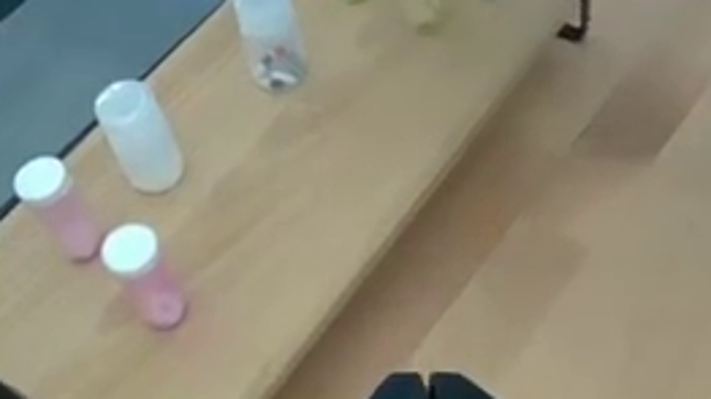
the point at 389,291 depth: 20 in
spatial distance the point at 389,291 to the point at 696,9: 12 in
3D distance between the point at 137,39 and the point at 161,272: 65 in
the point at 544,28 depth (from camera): 22 in
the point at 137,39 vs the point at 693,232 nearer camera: The point at 693,232
